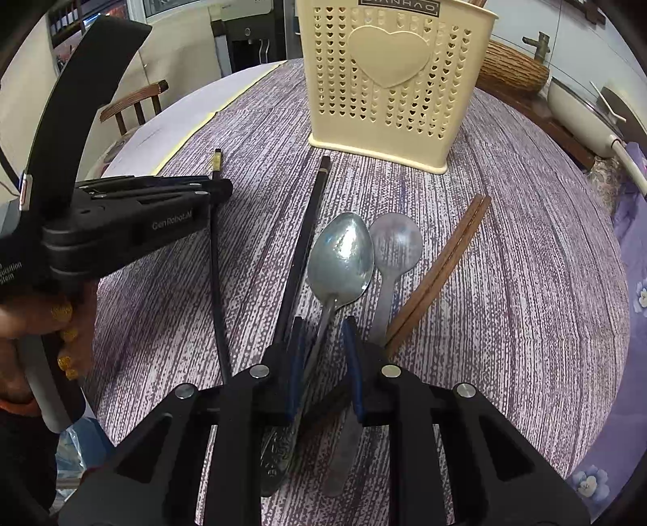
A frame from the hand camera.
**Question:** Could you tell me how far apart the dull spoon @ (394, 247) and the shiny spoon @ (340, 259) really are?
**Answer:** About 37 mm, straight-line.

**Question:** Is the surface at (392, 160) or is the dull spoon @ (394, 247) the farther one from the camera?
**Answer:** The surface at (392, 160) is more distant.

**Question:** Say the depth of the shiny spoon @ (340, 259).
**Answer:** Maybe 127 mm.

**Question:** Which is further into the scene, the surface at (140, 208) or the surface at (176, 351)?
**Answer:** The surface at (176, 351) is the farther one.

